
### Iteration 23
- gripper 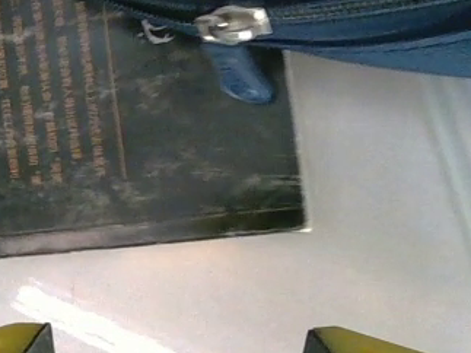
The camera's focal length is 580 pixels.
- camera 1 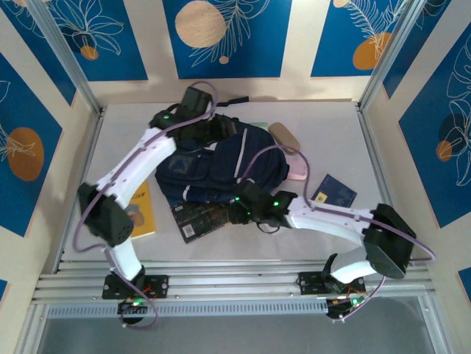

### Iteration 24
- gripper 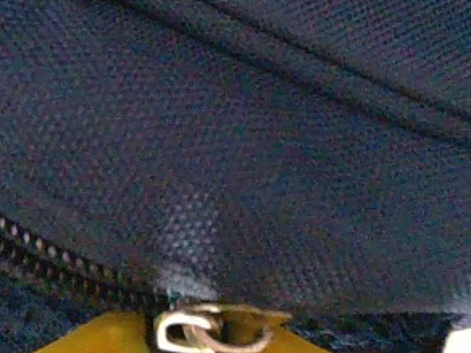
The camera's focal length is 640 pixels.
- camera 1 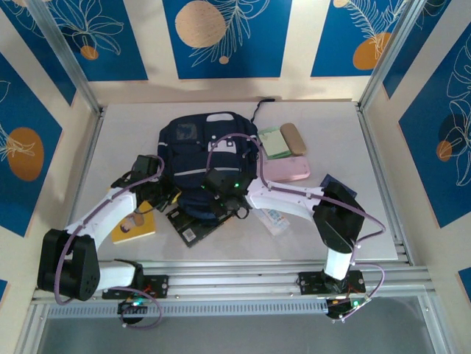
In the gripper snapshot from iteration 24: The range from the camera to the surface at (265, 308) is 9.3 centimeters.

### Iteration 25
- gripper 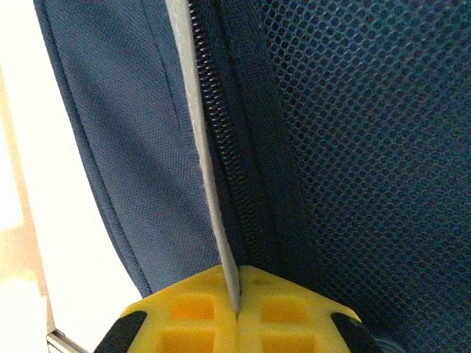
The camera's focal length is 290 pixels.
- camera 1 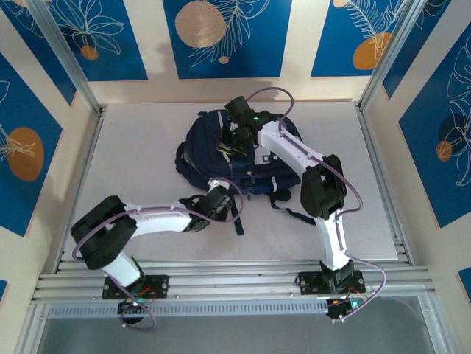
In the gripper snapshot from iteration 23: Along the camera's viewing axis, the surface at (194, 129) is 16.4 centimeters out.
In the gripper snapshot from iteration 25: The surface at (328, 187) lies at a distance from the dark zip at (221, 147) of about 3.5 centimeters.
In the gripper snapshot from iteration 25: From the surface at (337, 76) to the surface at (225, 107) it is 3.3 centimeters.
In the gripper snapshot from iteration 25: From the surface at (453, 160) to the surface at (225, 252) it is 6.3 centimeters.
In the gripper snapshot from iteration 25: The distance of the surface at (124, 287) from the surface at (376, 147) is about 39.6 centimeters.
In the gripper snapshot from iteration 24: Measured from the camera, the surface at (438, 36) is 9.4 centimeters away.
